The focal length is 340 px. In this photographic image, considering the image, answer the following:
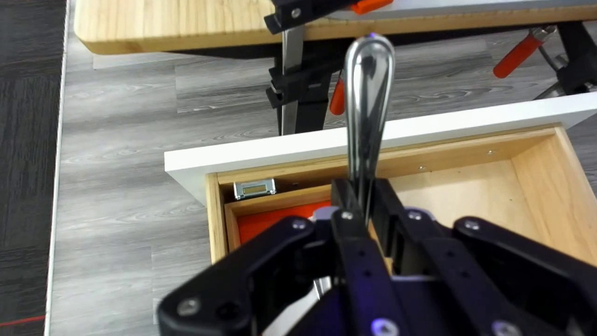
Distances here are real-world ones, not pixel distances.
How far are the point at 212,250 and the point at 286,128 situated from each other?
17.1 centimetres

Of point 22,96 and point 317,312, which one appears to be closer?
point 317,312

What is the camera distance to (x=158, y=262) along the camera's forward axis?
1.058 metres

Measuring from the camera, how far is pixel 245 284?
9.1 cm

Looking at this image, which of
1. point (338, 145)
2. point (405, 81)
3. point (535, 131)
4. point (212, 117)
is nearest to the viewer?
point (338, 145)

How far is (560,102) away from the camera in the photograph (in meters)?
0.347

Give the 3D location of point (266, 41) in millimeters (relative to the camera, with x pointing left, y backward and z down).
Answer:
(32, -322, -120)

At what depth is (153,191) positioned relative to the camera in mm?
1132

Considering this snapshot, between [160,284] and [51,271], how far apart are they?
0.340m

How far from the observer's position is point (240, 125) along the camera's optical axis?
1216 millimetres

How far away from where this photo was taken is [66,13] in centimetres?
135.6

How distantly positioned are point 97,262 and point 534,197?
114.1 centimetres

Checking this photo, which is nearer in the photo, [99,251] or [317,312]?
[317,312]

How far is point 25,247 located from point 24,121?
0.454 meters

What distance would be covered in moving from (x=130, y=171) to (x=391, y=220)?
118.4 cm

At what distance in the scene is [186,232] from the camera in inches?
42.88

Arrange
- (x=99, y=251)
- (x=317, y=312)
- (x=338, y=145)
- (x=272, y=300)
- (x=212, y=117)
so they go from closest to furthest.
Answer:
(x=317, y=312) → (x=272, y=300) → (x=338, y=145) → (x=99, y=251) → (x=212, y=117)

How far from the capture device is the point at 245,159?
318 millimetres

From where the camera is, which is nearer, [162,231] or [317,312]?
[317,312]

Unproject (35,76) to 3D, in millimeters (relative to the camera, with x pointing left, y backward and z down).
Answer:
(981, -1266, -340)

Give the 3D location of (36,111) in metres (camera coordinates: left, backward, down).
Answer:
(0.942, -1.222, -0.204)

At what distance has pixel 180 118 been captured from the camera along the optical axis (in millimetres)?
1219

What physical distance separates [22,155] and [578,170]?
148.0 cm
